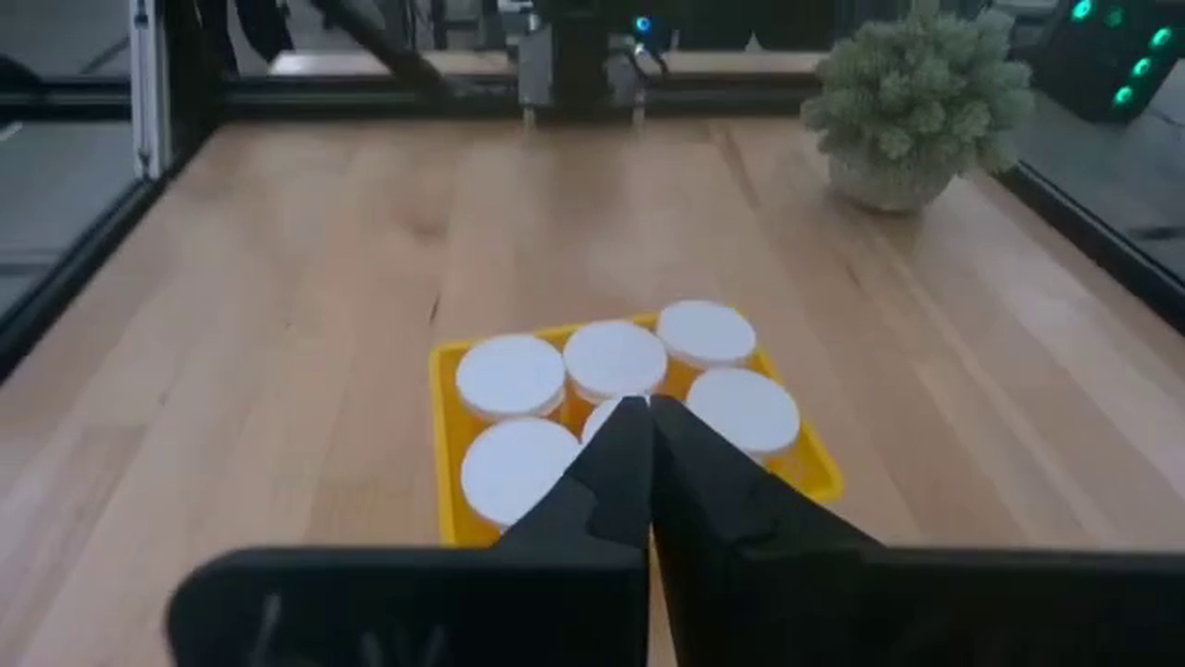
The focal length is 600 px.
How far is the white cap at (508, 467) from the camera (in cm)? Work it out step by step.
True size ≈ 4.3 cm
Endpoints: (470, 506), (553, 423)
Size in the image = √((553 − 470)² + (506 − 423)²) = 117 px
Depth = focal length × true size ÷ size in the image = 600 × 4.3 ÷ 117 = 22.1 cm
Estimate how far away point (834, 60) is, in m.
0.424
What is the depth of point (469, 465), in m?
0.211
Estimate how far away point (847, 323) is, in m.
0.376
